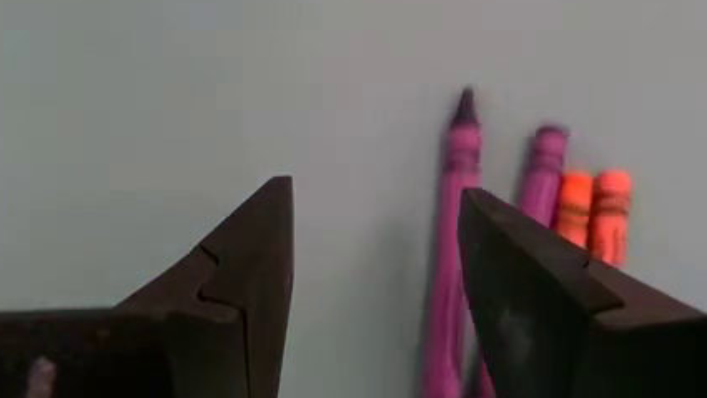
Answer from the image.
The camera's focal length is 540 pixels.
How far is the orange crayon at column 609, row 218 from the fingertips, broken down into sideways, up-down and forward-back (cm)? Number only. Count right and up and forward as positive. [6.4, -1.9, 2.8]
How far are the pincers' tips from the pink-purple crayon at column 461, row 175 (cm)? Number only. 4.1
